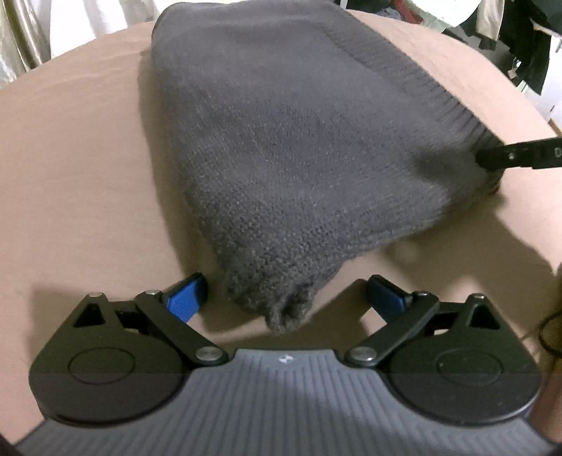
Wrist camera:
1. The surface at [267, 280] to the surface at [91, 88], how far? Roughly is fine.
Roughly 27 cm.
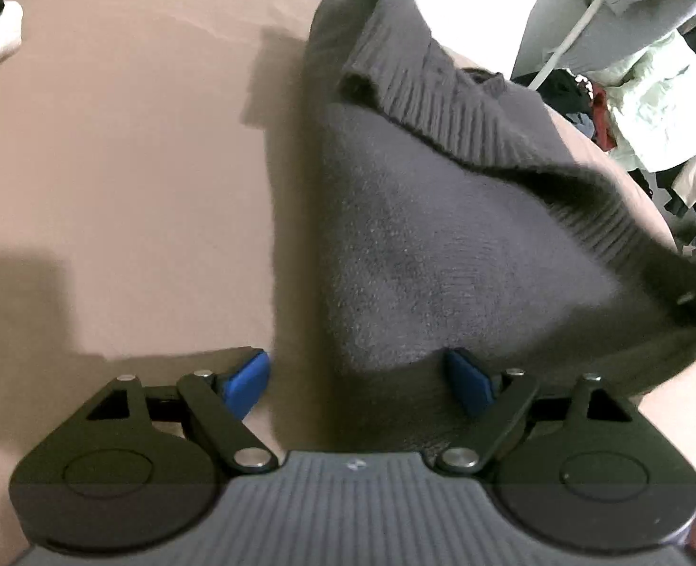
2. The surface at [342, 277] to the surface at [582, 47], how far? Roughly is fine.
Roughly 100 cm.
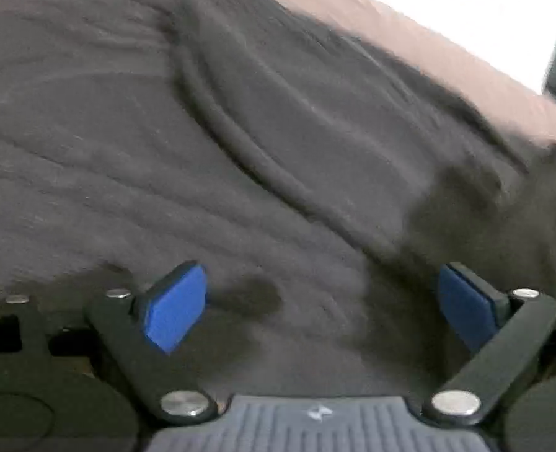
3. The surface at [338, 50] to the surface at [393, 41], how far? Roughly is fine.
Roughly 11 cm.
